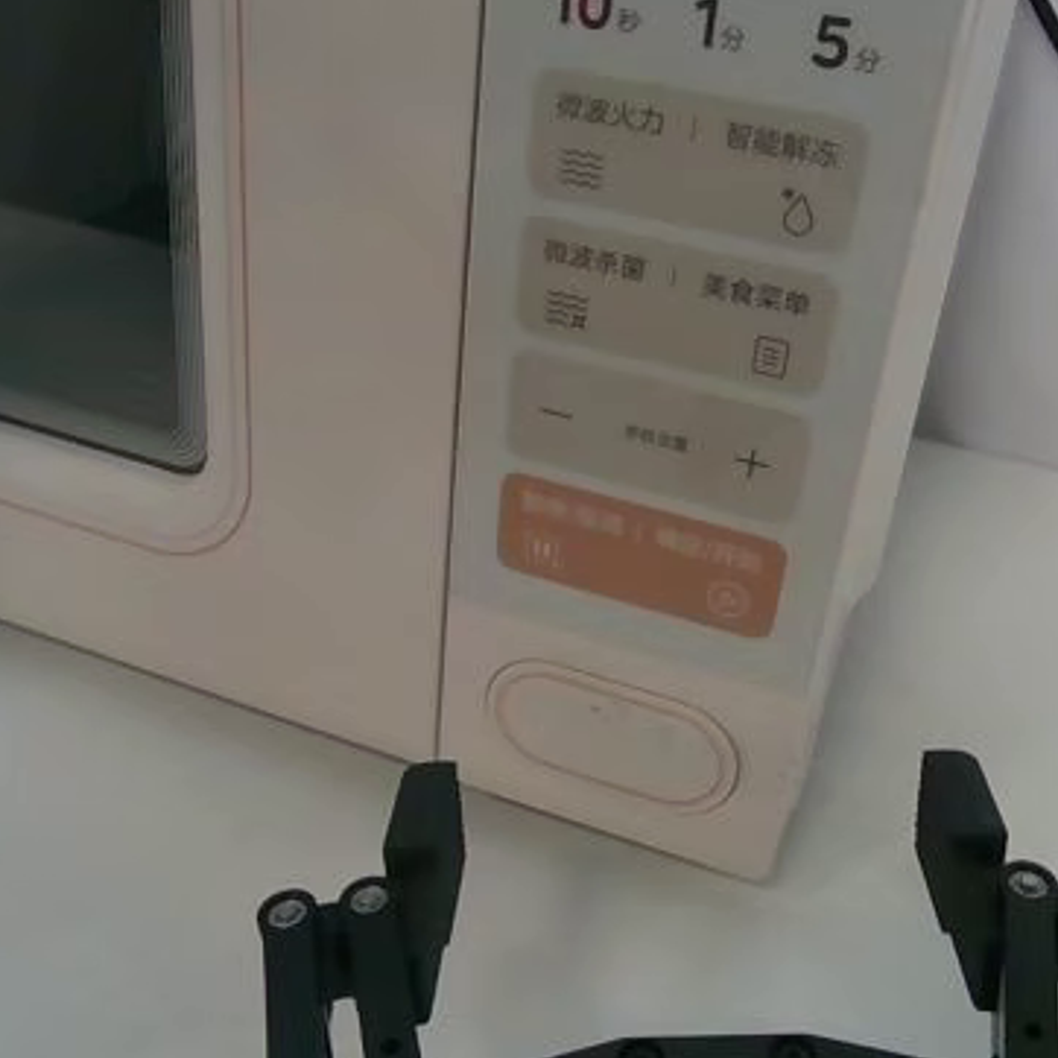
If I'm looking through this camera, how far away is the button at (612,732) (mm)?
248 millimeters or so.

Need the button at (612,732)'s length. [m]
It's 0.056 meters long.

